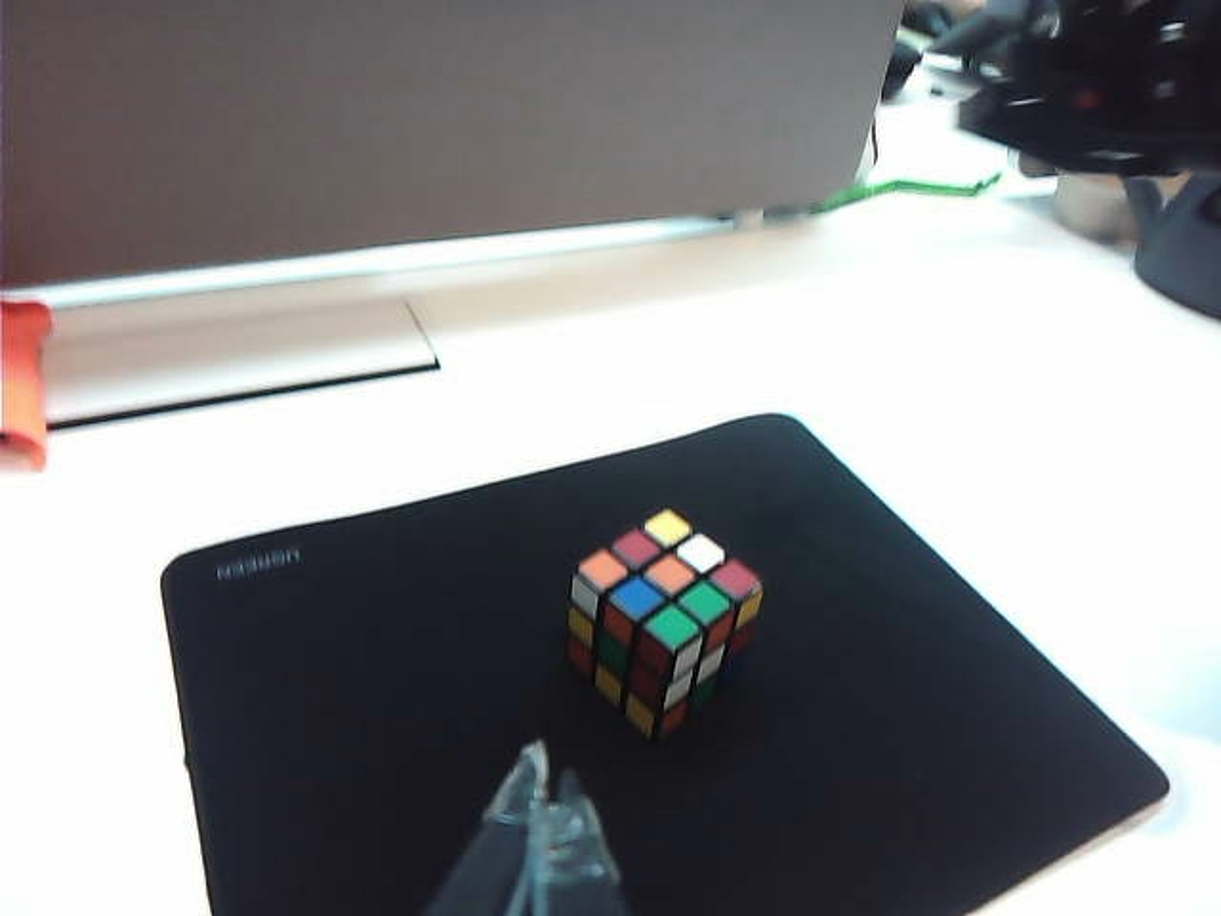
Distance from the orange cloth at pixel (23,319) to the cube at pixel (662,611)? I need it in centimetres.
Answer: 43.6
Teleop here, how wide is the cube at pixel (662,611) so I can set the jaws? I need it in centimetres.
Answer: 7.7
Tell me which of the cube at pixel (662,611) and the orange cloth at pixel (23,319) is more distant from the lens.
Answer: orange cloth
